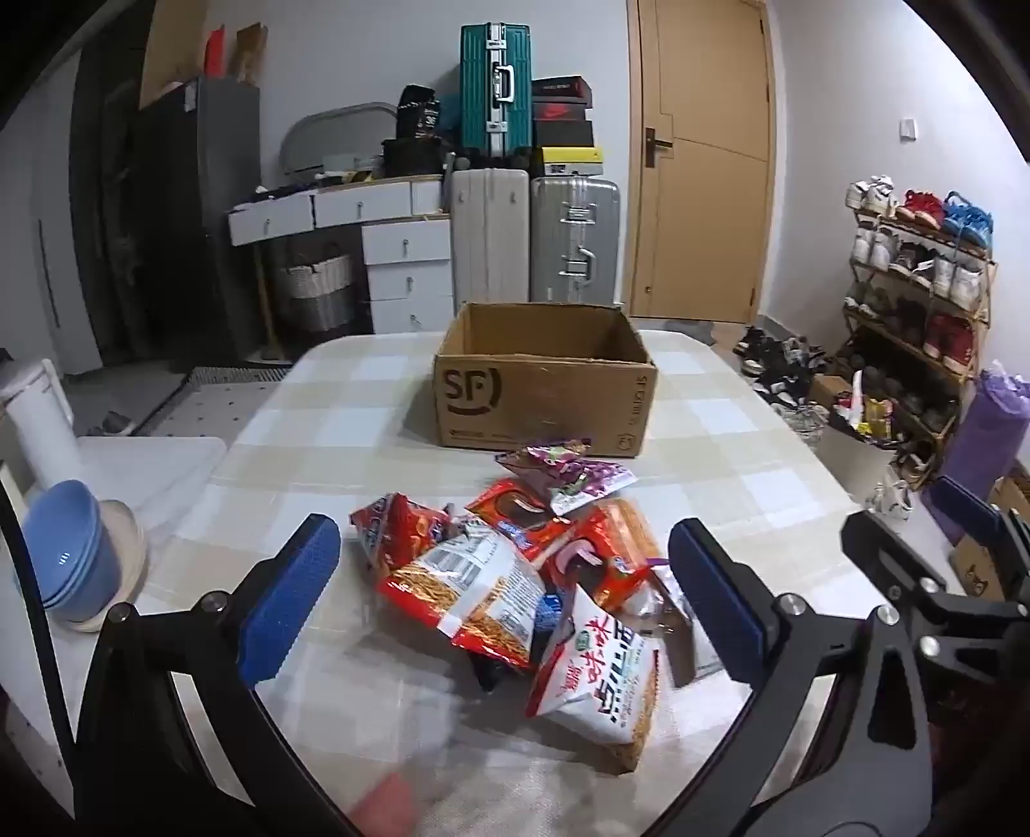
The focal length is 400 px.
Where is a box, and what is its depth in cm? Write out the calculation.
Pixel: (520, 373)
Endpoints: (433, 371), (656, 383)
Size in pixels = √((656 - 433)² + (383 - 371)²) = 223 px
Physical size ≈ 23.2 cm
Depth = focal length · physical size / size in pixels = 400 · 23.2 / 223 = 41.6 cm
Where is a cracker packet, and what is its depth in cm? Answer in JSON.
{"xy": [470, 588], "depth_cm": 20.3}
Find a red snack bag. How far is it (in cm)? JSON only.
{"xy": [394, 527], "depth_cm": 25.4}
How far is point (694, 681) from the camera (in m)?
0.215
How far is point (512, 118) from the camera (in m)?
1.590
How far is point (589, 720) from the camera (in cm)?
15.1
